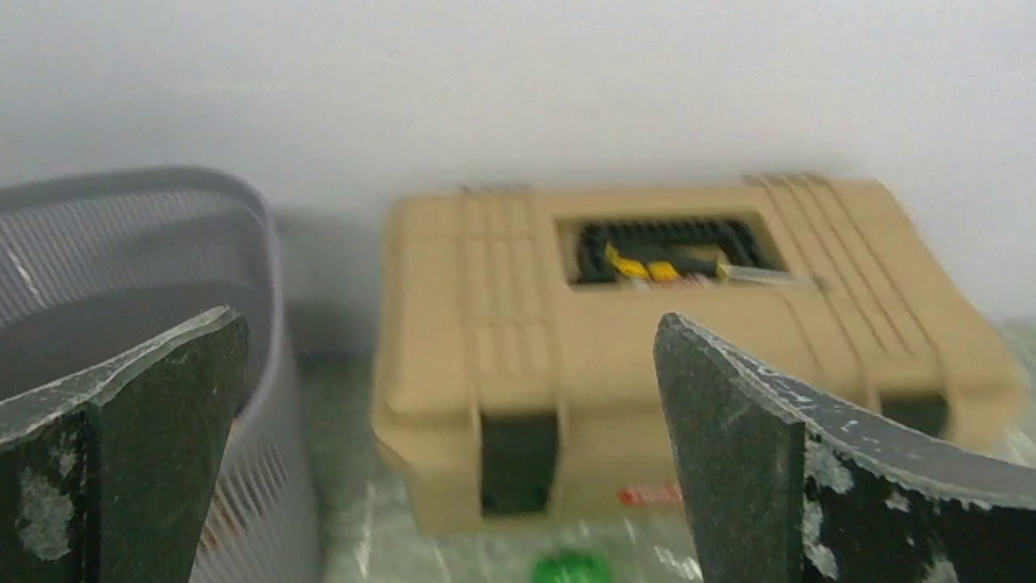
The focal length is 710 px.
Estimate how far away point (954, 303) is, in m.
0.50
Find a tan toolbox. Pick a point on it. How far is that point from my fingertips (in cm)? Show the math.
Where the fingertips would meet: at (448, 323), depth ≈ 14.9 cm
Tan toolbox: at (521, 431), depth ≈ 44.3 cm
Forward = object depth − fingertip depth = 44.3 − 14.9 = 29.4 cm
Right of the fingertips ≈ 3.3 cm
Down from the fingertips ≈ 10.2 cm
Straight-line distance = √(forward² + right² + down²) = √(29.4² + 3.3² + 10.2²) = 31.3 cm
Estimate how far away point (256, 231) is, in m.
0.47
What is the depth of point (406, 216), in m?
0.56
